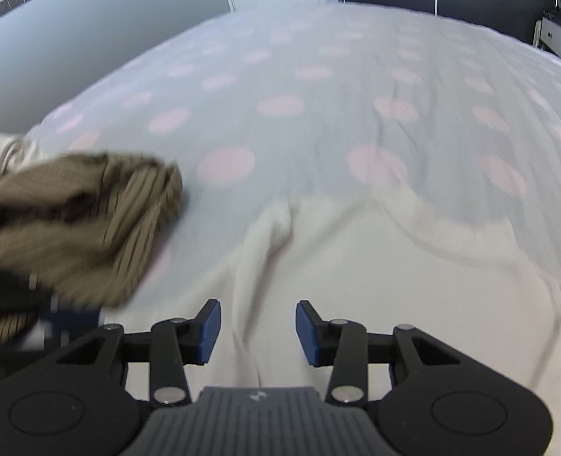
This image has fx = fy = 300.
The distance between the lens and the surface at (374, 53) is 0.568 metres.
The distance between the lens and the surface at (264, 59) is 0.584 metres.
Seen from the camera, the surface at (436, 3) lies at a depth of 1.444 metres.
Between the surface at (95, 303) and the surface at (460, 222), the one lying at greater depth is the surface at (460, 222).
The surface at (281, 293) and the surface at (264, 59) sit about 0.548 metres from each other.
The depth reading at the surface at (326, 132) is 0.369 metres.
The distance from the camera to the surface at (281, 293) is 0.227 metres.
